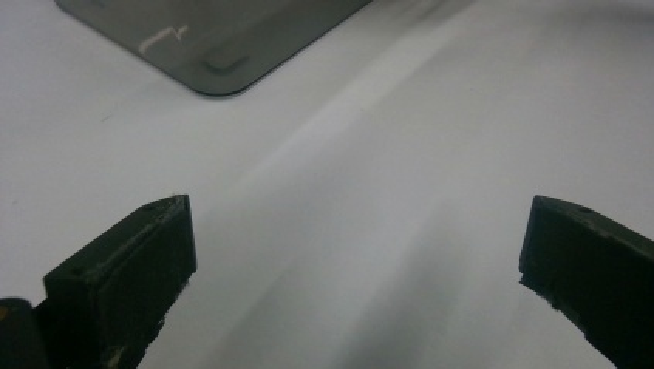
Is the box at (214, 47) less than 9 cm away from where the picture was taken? no
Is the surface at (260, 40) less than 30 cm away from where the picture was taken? yes
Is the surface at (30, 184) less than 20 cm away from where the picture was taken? yes
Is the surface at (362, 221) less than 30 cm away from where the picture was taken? yes
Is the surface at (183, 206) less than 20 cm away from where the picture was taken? yes
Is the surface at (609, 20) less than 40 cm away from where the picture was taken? yes
